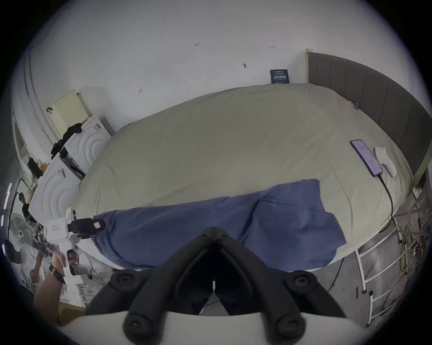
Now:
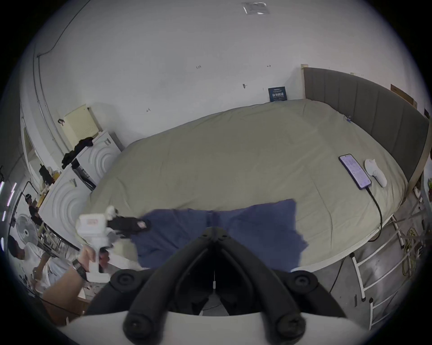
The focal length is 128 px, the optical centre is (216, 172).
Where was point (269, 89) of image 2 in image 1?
[271, 71]
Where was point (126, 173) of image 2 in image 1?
[116, 158]
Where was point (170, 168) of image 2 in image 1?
[164, 149]
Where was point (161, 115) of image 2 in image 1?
[154, 96]
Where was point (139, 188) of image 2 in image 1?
[129, 173]
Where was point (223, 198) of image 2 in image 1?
[229, 181]
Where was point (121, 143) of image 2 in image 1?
[112, 127]
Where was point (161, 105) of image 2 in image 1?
[155, 85]
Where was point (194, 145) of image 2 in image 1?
[191, 124]
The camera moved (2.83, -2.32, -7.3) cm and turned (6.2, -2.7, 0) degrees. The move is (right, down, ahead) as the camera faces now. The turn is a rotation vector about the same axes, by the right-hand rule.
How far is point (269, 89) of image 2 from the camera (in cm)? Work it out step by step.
Same point in image 1: (271, 71)
Lens distortion: too large to triangulate
Estimated depth ≈ 96.0 cm
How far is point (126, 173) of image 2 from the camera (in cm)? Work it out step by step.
Same point in image 1: (116, 158)
Lens distortion: too large to triangulate
Estimated depth ≈ 73.7 cm
